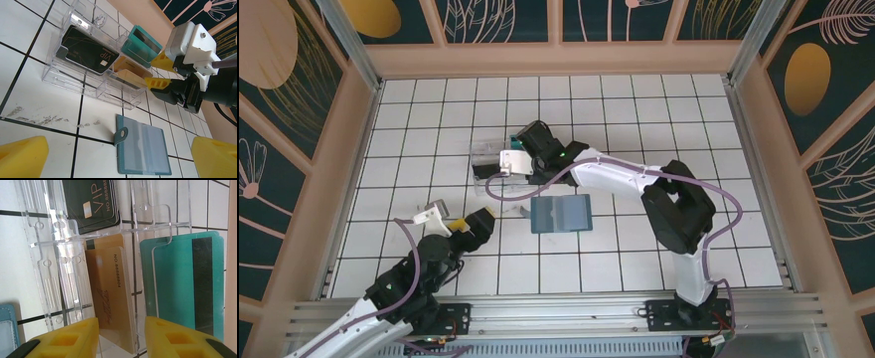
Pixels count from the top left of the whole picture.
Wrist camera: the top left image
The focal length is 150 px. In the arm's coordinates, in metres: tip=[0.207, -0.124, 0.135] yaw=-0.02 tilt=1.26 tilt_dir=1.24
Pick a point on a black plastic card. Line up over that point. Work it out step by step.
Black plastic card: at (87, 50)
Spot straight below the gripper: (41, 169)
Gap right in the image ≈ -0.005 m (measured in the arm's xy plane; from this camera angle, the point appears right of the landing spot)
Gap up in the image ≈ 0.157 m
Image right, in the arm's axes = (cos(yaw), sin(yaw)) = (cos(-0.02), sin(-0.02)) = (1.000, -0.020)
Image up, in the arm's axes = (-sin(yaw), cos(yaw)) = (0.020, 1.000)
Move = gap right * image right + gap up * image up = -0.005 * (1.000, -0.020) + 0.157 * (0.020, 1.000) = (-0.002, 0.157) m
Goal = tip + move = (0.207, -0.124) + (-0.002, 0.157) = (0.205, 0.033) m
Distance to move = sqrt((-0.002)^2 + 0.157^2) = 0.157 m
Lined up to begin with (within 0.02 m)? 0.157 >= 0.02, so no
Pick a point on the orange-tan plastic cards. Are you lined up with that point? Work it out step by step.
Orange-tan plastic cards: at (129, 74)
Spot straight below the gripper: (41, 169)
Gap right in the image ≈ 0.086 m
Gap up in the image ≈ 0.162 m
Image right, in the arm's axes = (cos(yaw), sin(yaw)) = (cos(-0.02), sin(-0.02)) = (1.000, -0.020)
Image up, in the arm's axes = (-sin(yaw), cos(yaw)) = (0.020, 1.000)
Move = gap right * image right + gap up * image up = 0.086 * (1.000, -0.020) + 0.162 * (0.020, 1.000) = (0.089, 0.160) m
Goal = tip + move = (0.207, -0.124) + (0.089, 0.160) = (0.296, 0.036) m
Distance to move = sqrt(0.089^2 + 0.160^2) = 0.183 m
Lined up (within 0.02 m)? 0.183 >= 0.02, so no
